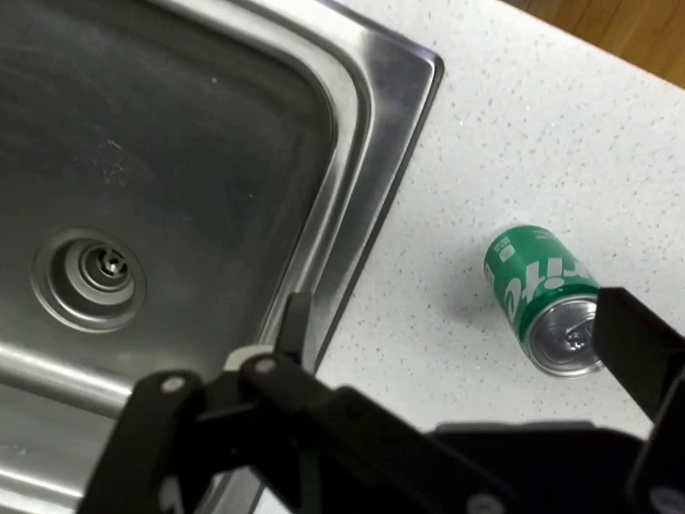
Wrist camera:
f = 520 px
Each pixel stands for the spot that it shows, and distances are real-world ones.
How far would I have to move to get from point (390, 106) to point (245, 144) in a straight line? Answer in a sentence.
It comes to 183 millimetres.

Guess how far point (390, 106) is from the lens. Tell me briefly.
349 millimetres or so.

Point (146, 150) is how far from the camera? Tell me briefly.
About 494 millimetres.

what is distance of point (424, 338) to the camera
Tell me briefly.
Looks like 411 millimetres.

What's the z-distance of point (514, 78) from the camera? Tell me briefly.
Around 345 millimetres.

For point (245, 144) and point (479, 151), which is farther from the camera? Answer in a sentence.
It would be point (245, 144).

